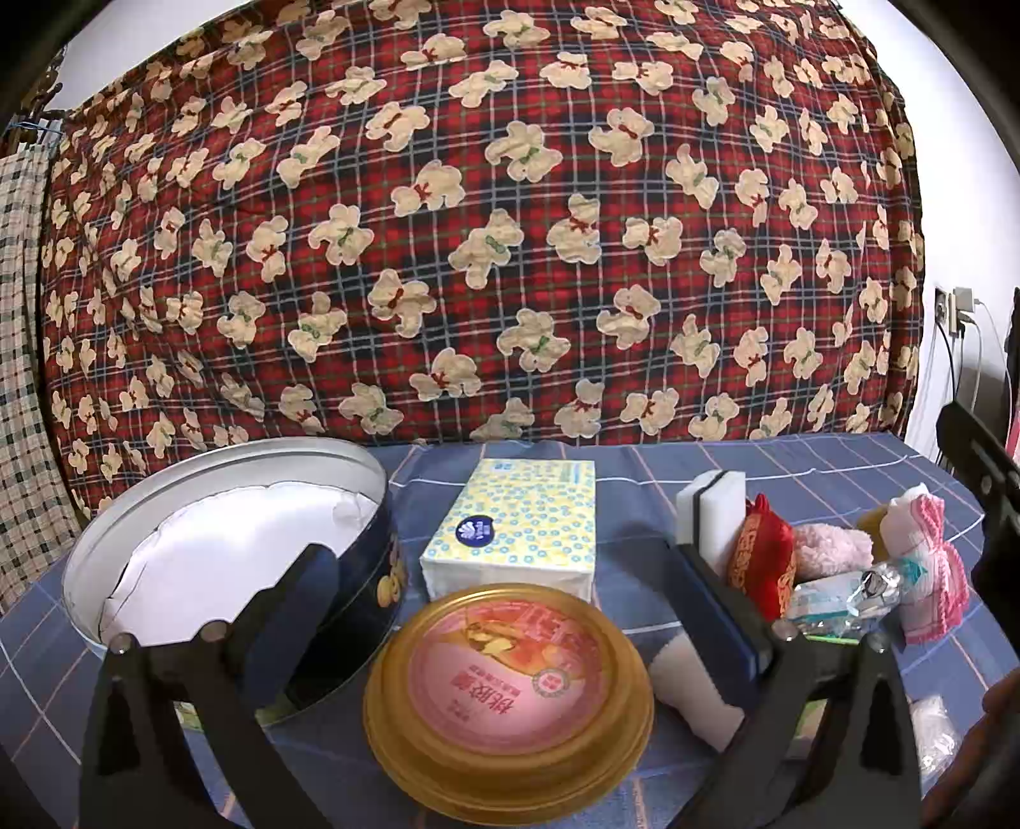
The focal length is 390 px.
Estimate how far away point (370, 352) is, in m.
0.409
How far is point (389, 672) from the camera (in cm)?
12.8
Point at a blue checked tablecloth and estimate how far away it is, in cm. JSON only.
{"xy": [829, 466], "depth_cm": 36.5}
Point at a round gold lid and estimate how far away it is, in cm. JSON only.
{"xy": [509, 701], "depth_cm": 11.5}
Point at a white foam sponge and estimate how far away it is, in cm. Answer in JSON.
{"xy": [698, 692], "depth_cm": 12.9}
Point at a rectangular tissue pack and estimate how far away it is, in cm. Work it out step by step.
Location: (516, 529)
Opposite edges: (438, 528), (595, 530)
Apparent size = sqrt((595 - 438)^2 + (530 - 528)^2) = 157 px
Actual size: about 9.1 cm
Depth = focal length * actual size / apparent size = 390 * 9.1 / 157 = 22.6 cm
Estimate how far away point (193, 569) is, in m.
0.231
